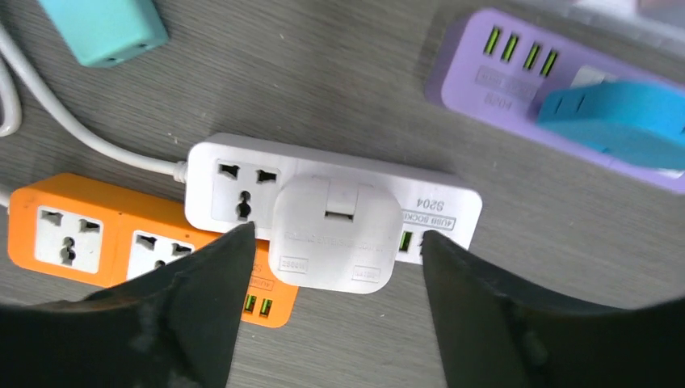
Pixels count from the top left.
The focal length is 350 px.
Looking at this photo directly, which side of the picture is the teal plug on, right or left?
Options: right | left

left

Suppose the picture is mirrored left-to-right. Is the white power strip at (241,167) then to the right or left of the teal plug?
Options: left | right

left

If you slide a card upward over the picture from the bottom, which of the teal plug or the white power strip disappears later?
Options: the white power strip | the teal plug

the teal plug

After turning the picture upside down, would the teal plug end up nearer the bottom edge than the white power strip?
Options: yes | no

yes

Suppose the picture were reflected as in a mirror. Where would the gripper sit relative to the white power strip, left or right?
Options: left | right

left

